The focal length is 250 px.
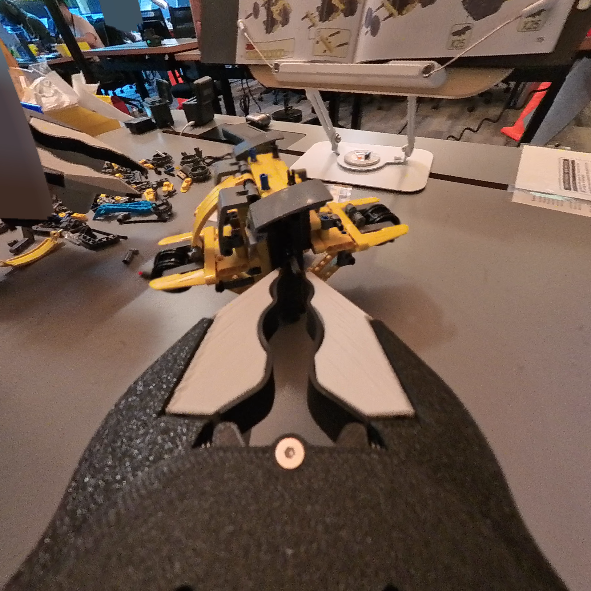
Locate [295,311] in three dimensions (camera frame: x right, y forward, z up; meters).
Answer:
(0.000, 0.193, -0.013)

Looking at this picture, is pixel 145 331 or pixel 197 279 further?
pixel 145 331

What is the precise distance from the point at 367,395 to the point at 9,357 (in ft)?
1.058

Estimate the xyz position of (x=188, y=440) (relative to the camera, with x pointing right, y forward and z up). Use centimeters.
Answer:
(-2.5, 5.8, -3.4)

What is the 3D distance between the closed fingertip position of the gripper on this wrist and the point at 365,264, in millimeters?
148

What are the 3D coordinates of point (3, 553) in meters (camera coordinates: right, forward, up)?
(-0.165, 0.140, -0.146)

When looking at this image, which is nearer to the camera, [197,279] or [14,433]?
[197,279]

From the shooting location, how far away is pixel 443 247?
286mm

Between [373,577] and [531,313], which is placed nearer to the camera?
[373,577]

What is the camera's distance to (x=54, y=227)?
357 millimetres

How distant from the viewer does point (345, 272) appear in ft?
0.885

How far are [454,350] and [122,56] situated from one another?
337.5 cm

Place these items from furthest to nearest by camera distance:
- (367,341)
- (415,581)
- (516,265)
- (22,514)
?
(516,265) → (22,514) → (367,341) → (415,581)

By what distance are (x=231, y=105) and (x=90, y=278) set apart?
261.0 centimetres

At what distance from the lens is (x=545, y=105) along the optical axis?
1314 mm

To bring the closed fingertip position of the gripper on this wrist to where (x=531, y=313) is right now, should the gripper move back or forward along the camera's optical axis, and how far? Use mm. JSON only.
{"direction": "forward", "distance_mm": 68}

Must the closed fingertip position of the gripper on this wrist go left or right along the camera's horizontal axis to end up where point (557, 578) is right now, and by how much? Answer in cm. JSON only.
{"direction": "right", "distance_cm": 4.3}

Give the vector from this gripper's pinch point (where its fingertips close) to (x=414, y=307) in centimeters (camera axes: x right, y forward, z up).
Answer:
(11.2, 8.1, -2.6)

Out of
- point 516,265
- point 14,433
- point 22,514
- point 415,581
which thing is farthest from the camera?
point 516,265

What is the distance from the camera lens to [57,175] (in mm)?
236

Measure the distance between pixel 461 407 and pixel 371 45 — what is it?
0.364m

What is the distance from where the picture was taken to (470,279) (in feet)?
0.828

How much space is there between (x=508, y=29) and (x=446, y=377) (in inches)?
12.20

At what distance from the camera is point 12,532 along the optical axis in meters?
0.146

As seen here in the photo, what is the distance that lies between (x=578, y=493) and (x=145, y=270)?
0.397m

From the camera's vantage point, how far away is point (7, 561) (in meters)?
0.138

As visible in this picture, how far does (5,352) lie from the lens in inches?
9.00
